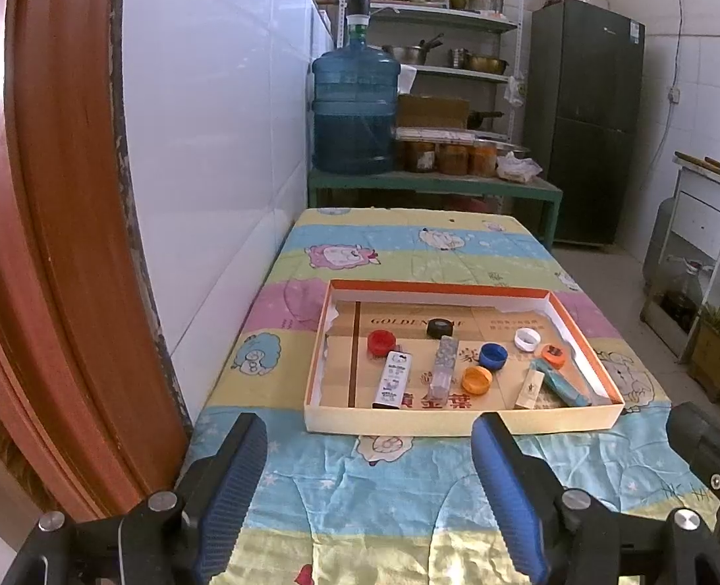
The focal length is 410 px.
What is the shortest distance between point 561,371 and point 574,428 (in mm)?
91

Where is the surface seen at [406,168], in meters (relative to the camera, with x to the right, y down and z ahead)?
(0.147, -0.394, 1.239)

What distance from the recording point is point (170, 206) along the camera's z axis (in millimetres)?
291

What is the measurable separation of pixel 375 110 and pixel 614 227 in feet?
6.07

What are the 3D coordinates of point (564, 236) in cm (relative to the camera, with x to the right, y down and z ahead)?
(121.6, -34.8, 217.3)

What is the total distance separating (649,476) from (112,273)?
455mm

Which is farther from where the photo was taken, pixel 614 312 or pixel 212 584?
pixel 614 312

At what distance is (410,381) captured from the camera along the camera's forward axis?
38.9 cm

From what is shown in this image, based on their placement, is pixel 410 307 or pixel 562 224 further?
pixel 562 224

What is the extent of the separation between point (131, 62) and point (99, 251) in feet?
0.41

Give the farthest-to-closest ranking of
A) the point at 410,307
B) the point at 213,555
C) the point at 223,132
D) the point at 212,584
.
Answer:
the point at 410,307 → the point at 223,132 → the point at 212,584 → the point at 213,555

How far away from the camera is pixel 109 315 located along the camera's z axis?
21.4 cm

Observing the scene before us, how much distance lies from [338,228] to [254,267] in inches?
10.60

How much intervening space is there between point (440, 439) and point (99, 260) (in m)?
0.29

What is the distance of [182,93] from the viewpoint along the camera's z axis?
284 mm

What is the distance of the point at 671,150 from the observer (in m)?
1.68

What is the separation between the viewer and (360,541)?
0.24 metres

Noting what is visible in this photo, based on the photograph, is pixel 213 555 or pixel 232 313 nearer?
pixel 213 555

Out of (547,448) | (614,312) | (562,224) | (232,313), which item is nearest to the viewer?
(547,448)

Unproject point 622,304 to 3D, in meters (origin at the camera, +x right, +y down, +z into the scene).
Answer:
(1.228, 0.043, 1.603)

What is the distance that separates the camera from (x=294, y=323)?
1.579 ft

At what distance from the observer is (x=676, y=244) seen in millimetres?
1266

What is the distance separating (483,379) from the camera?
15.05 inches
